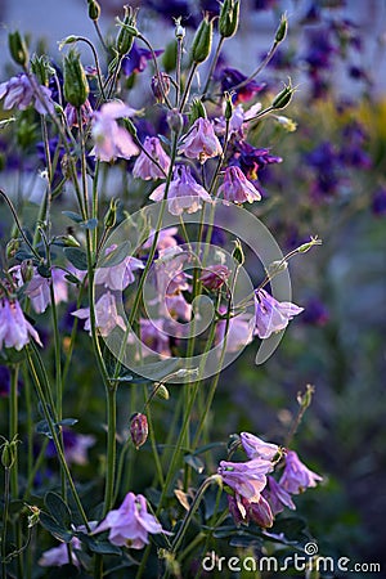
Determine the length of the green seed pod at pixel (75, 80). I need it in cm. 2.7
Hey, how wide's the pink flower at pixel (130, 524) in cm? 3.0
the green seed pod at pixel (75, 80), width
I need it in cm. 1.0
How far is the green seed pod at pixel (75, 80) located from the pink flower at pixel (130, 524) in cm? 21.5
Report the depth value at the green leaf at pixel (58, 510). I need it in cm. 68.2
